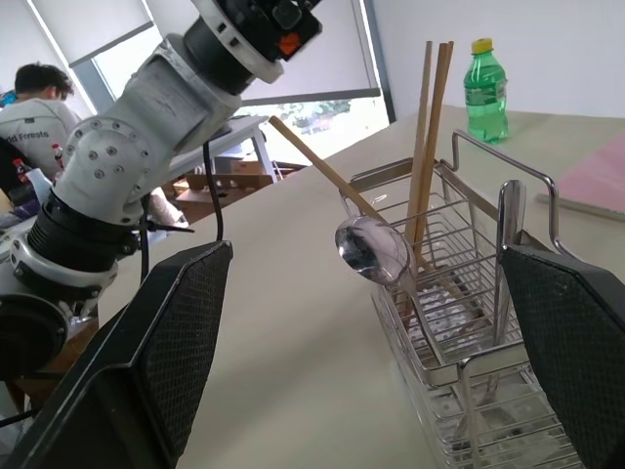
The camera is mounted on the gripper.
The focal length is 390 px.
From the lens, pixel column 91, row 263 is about 10.0 in away.
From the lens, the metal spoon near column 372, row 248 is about 8.5 in away.
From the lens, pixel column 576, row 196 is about 17.7 in away.
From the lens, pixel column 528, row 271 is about 3.5 in away.
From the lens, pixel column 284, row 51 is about 8.7 in away.
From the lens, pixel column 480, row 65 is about 23.6 in away.
